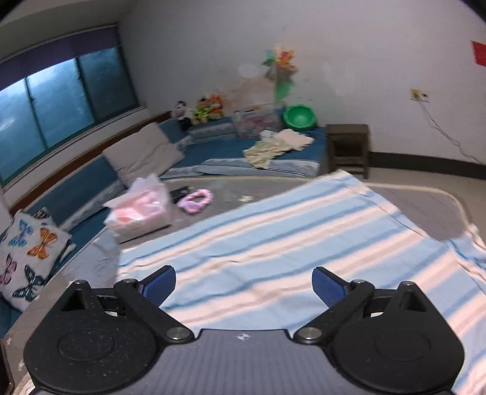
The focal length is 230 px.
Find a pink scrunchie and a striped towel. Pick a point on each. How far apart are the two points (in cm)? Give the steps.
Pink scrunchie: pixel (186, 203), depth ~ 40.8 cm
Striped towel: pixel (243, 265), depth ~ 26.0 cm
Offset in the image plane ~ 13.2 cm
Depth offset = 40.8 - 26.0 = 14.8 cm
Straight-line distance = sqrt(offset in the image plane**2 + depth offset**2) = sqrt(13.2**2 + 14.8**2) = 19.8 cm
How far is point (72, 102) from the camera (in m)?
1.78
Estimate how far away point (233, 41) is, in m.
1.56
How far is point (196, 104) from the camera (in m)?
2.16
